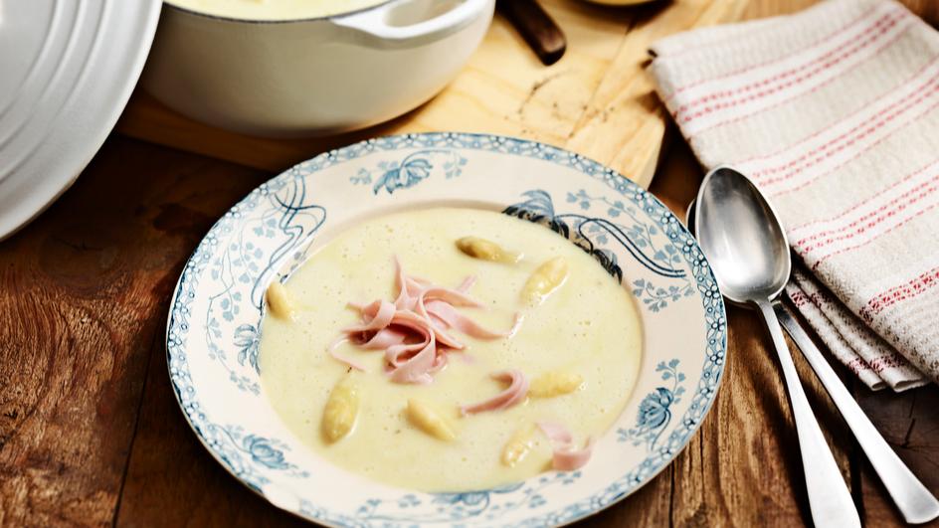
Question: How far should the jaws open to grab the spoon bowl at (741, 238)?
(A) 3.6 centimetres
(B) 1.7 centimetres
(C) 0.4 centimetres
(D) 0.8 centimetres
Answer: (A) 3.6 centimetres

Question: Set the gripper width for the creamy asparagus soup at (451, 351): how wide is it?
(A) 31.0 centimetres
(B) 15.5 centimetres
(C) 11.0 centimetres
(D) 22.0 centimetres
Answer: (B) 15.5 centimetres

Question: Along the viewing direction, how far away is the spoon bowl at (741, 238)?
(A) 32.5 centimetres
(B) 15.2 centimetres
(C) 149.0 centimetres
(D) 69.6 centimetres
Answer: (D) 69.6 centimetres

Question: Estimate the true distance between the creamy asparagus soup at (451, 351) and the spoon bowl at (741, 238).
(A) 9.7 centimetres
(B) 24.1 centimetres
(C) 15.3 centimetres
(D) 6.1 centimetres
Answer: (C) 15.3 centimetres

